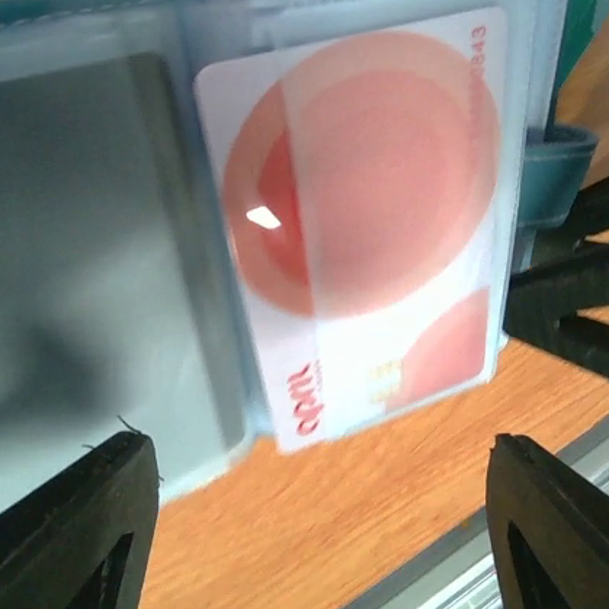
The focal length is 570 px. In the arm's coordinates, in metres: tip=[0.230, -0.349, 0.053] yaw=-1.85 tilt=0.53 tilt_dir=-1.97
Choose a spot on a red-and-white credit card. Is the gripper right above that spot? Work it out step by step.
Red-and-white credit card: pixel (359, 224)
Where the gripper would land: (263, 384)
Offset right in the picture ≈ 0.019 m
Offset up in the picture ≈ 0.032 m
Picture right, in the arm's axes = (cos(yaw), sin(yaw)) = (cos(-1.85), sin(-1.85)) = (-0.276, -0.961)
Picture up, in the arm's axes = (-sin(yaw), cos(yaw)) = (0.961, -0.276)
Move = offset right × picture right + offset up × picture up = 0.019 × (-0.276, -0.961) + 0.032 × (0.961, -0.276) = (0.026, -0.027) m
Goal = tip + move = (0.230, -0.349) + (0.026, -0.027) = (0.256, -0.376) m
Length of the move = √(0.026² + (-0.027)²) = 0.037 m
Lined up (within 0.02 m)? 0.037 ≥ 0.02, so no
